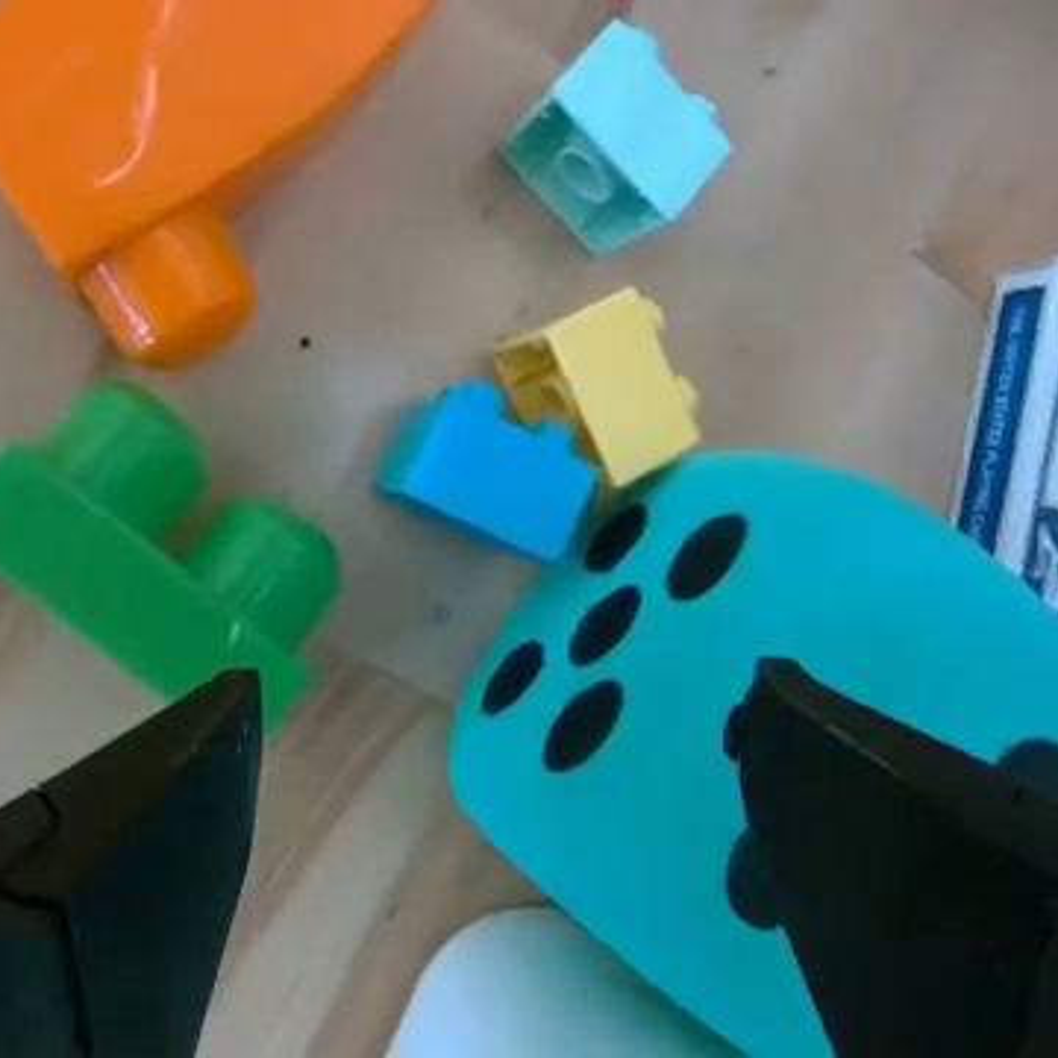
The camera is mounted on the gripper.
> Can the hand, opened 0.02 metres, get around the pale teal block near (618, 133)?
No.
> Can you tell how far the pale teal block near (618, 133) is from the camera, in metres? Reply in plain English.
The pale teal block near (618, 133) is at a depth of 0.168 metres.
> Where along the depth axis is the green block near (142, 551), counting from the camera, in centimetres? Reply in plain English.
The green block near (142, 551) is at a depth of 15.4 centimetres.
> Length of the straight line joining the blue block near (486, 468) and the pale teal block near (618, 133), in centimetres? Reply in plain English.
As the crow flies, the blue block near (486, 468) to the pale teal block near (618, 133) is 6.4 centimetres.
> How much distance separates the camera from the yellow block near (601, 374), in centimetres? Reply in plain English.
The yellow block near (601, 374) sits 17.0 centimetres from the camera.
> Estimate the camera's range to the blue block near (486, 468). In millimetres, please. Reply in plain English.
The estimated depth of the blue block near (486, 468) from the camera is 166 millimetres.
